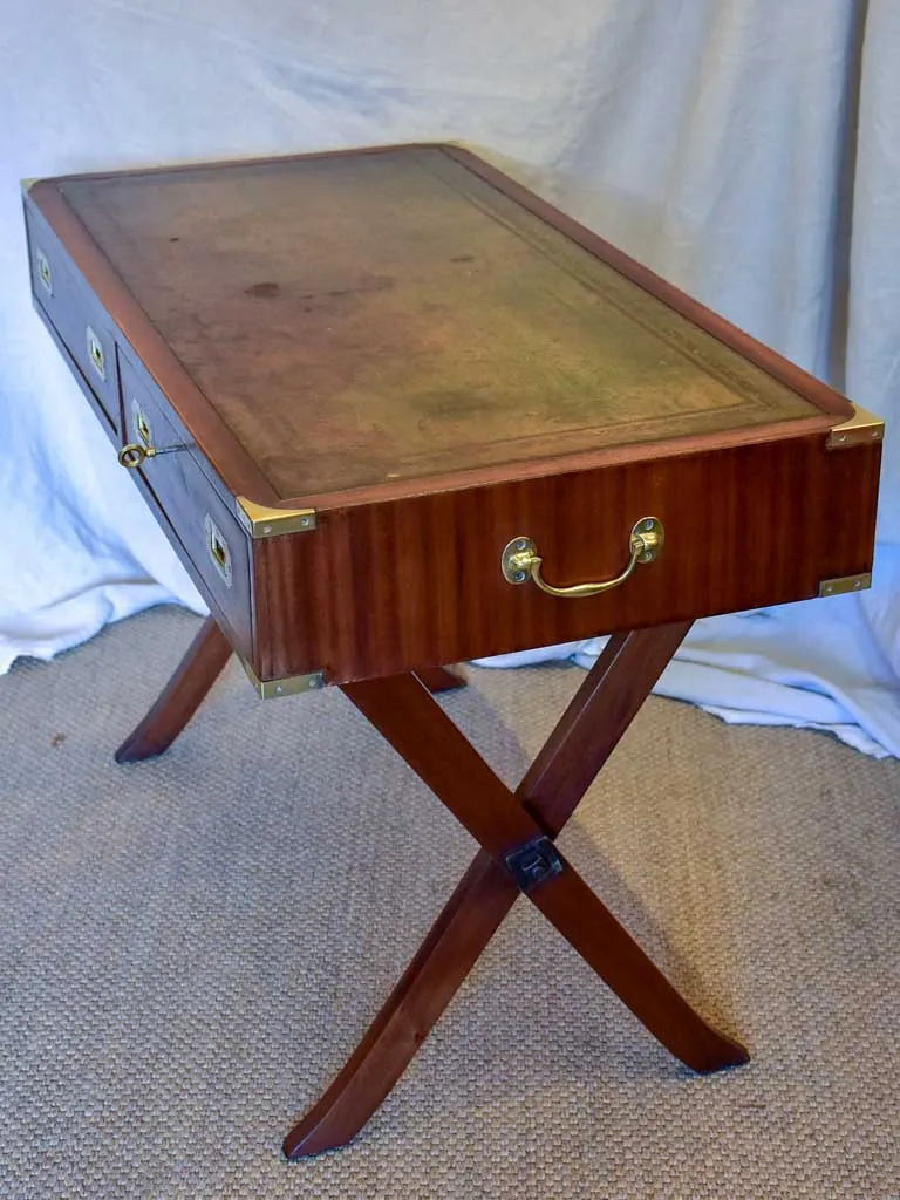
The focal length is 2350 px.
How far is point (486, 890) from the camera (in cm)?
234.4
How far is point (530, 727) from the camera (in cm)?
312.2
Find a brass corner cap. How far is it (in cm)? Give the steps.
Pixel: (272, 518)
Edge pixels: (236, 511), (314, 525)
Size in the image = √((314 - 236)² + (525 - 511)²) = 79 px
Physical size ≈ 6.6 cm
Distance from the camera = focal length × physical size / size in the image = 2350 × 6.6 / 79 = 196.3 cm
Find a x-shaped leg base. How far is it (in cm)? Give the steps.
Pixel: (491, 868)
Edge pixels: (438, 672), (697, 1070)
Size in the image = √((697 - 438)² + (1070 - 672)²) = 475 px
Physical size ≈ 47.6 cm
Distance from the camera = focal length × physical size / size in the image = 2350 × 47.6 / 475 = 235.5 cm
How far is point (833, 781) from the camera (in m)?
3.02
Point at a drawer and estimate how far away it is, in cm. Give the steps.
Pixel: (189, 504)
Edge pixels: (121, 353), (249, 655)
Size in the image = √((249 - 121)² + (655 - 353)²) = 328 px
Physical size ≈ 30.0 cm
Distance from the camera = focal length × physical size / size in the image = 2350 × 30.0 / 328 = 214.9 cm
